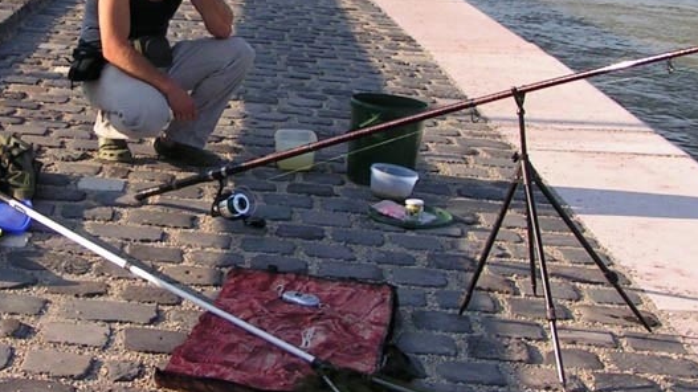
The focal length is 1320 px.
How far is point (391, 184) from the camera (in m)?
5.934
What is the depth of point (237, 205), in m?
5.496
